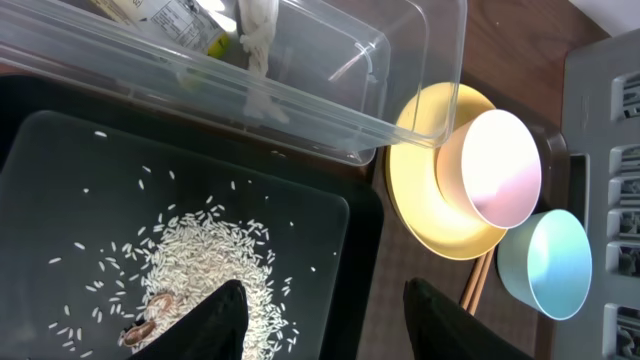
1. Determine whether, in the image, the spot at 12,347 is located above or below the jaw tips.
Below.
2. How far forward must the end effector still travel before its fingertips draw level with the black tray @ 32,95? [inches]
~4.9 inches.
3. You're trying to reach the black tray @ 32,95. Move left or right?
Left.
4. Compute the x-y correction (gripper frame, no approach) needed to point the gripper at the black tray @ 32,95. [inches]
6.9 inches left, 1.3 inches up.
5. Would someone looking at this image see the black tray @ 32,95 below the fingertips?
No.
